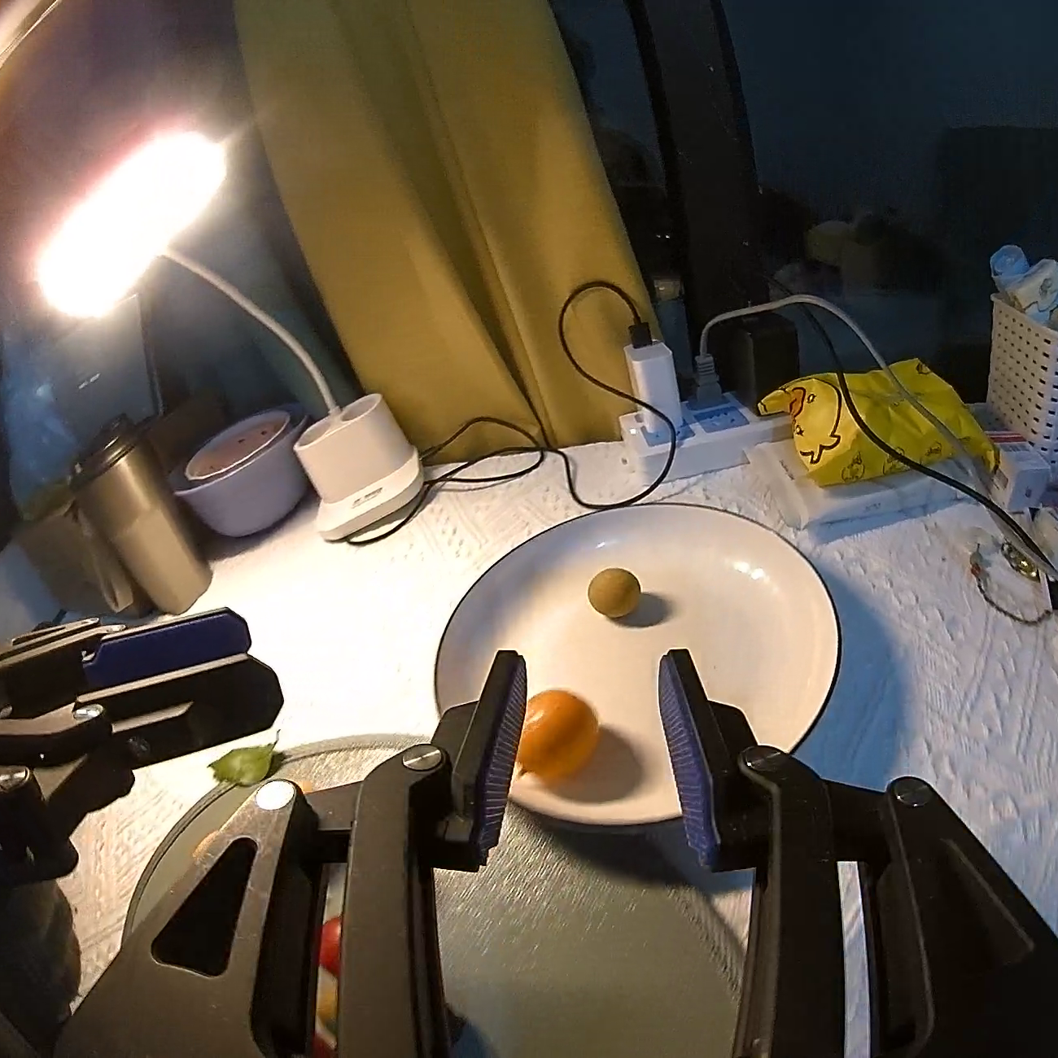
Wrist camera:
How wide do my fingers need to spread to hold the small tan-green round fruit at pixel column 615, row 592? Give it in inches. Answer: 1.0
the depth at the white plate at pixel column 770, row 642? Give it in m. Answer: 0.211
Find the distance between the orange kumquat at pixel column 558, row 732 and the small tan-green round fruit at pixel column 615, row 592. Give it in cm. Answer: 8.7
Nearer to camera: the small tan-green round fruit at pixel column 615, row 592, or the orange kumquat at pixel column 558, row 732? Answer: orange kumquat
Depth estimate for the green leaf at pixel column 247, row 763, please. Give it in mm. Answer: 206
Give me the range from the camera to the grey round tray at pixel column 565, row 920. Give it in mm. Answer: 138
